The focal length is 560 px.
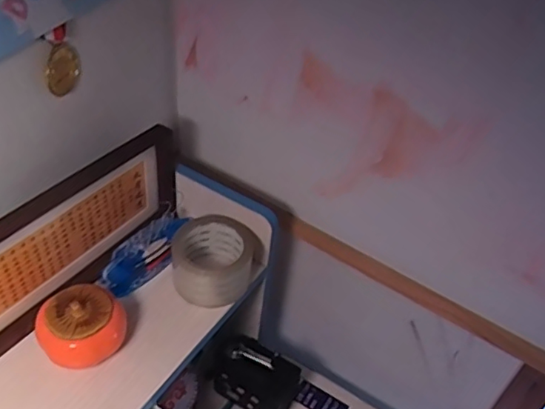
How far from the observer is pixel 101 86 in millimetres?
629

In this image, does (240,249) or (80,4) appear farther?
(240,249)

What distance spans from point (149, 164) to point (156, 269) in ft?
0.442

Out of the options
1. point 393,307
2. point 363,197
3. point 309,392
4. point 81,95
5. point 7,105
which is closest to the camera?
point 7,105

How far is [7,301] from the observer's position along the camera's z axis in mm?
595

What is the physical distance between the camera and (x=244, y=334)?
33.45 inches

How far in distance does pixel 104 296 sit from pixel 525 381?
539 mm

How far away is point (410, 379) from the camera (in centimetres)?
84.8

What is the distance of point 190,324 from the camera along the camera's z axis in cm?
65.3

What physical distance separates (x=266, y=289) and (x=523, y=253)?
33.4 cm

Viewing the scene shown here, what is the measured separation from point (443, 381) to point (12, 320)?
580 millimetres

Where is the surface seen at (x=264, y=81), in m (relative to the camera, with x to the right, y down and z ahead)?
(-0.009, -0.145, 0.663)

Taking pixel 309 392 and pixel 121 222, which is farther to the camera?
pixel 309 392

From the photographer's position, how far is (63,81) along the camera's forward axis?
1.903ft

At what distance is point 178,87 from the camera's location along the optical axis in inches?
29.13

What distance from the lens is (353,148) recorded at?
25.13 inches

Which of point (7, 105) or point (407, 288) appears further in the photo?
point (407, 288)

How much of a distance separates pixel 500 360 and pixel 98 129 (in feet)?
1.872

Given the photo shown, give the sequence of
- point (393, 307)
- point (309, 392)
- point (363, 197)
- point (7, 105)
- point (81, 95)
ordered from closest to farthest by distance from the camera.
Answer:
point (7, 105)
point (81, 95)
point (363, 197)
point (393, 307)
point (309, 392)

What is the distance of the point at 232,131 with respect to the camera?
0.731m

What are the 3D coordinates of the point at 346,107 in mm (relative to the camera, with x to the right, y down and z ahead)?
(81, -106, 611)

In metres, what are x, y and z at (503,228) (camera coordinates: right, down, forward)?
(0.248, 0.026, 0.599)

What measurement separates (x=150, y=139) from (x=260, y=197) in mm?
185
